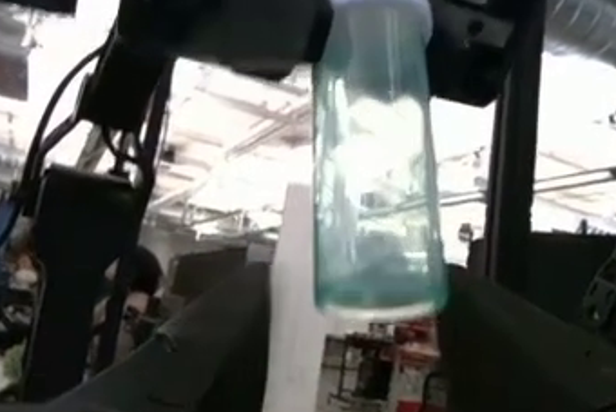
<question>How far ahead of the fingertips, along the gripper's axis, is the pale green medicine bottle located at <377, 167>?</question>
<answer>10 mm.</answer>
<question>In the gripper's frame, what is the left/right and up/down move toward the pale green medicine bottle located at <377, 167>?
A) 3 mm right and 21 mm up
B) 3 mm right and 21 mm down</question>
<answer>A)</answer>
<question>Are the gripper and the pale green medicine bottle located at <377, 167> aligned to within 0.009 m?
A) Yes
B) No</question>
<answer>B)</answer>
